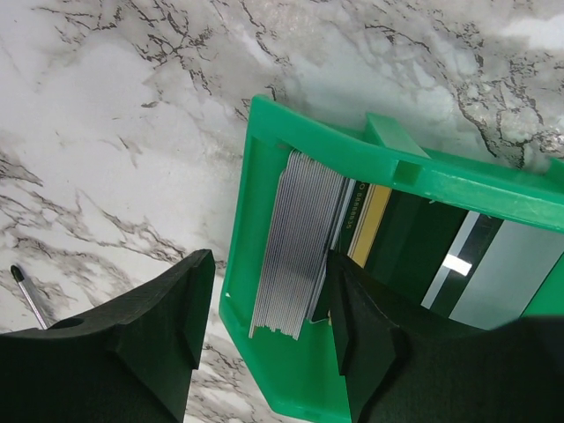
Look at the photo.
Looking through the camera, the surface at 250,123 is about 14.2 cm away.
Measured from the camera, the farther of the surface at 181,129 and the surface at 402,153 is the surface at 181,129.
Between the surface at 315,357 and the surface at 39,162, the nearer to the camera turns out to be the surface at 315,357.
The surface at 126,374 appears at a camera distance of 6.9 cm.
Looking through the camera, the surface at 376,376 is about 7.2 cm away.
